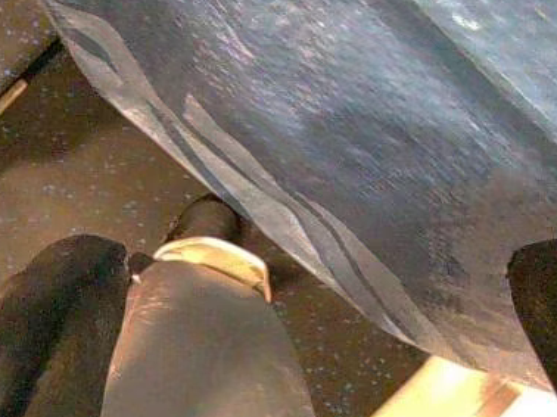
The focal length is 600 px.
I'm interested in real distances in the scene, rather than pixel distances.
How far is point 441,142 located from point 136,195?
1.646 ft

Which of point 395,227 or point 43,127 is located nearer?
point 395,227

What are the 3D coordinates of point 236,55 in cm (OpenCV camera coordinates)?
(-1.0, -3.7, 14.1)

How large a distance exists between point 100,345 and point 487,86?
0.07 meters

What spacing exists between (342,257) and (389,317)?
1.33 inches

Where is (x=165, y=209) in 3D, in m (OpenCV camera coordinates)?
(-0.112, 0.001, 0.589)

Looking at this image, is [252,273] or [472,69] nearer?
[472,69]

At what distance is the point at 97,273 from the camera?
0.08 meters

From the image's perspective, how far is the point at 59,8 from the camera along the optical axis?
0.23m

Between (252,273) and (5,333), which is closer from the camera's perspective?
(5,333)

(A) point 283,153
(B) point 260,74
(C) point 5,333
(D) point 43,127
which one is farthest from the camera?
(D) point 43,127

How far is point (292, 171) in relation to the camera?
0.18 m

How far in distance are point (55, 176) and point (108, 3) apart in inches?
16.53

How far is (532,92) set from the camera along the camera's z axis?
87mm

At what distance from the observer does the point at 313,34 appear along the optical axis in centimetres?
11.4

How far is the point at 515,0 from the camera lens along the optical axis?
0.08 metres

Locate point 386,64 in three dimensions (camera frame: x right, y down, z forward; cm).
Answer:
(1.9, -2.6, 10.6)

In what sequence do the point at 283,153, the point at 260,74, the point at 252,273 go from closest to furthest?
the point at 260,74
the point at 283,153
the point at 252,273

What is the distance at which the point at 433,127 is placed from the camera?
112mm

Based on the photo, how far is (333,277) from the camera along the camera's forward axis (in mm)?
264

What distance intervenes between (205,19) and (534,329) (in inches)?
3.80

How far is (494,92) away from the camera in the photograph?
0.09m
